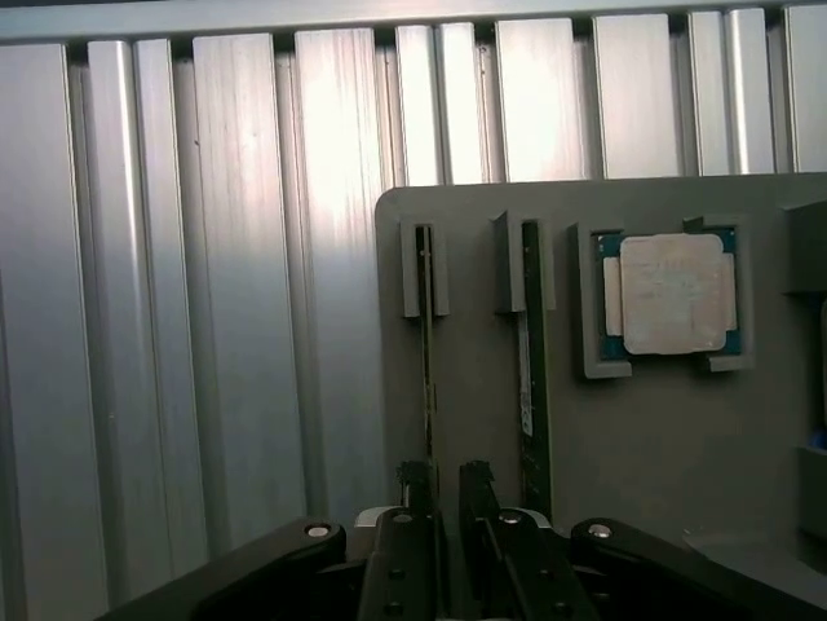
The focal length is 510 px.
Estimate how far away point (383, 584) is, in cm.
7.8
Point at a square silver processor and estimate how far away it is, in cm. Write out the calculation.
Position in the image: (676, 283)
Edge pixels: (676, 234), (676, 353)
Size in the image = 353 - 234 = 119 px
Actual size ≈ 4.3 cm
Distance from the camera = focal length · actual size / size in the image = 510 · 4.3 / 119 = 18.4 cm
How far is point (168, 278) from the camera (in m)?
0.20
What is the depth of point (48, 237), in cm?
19.6
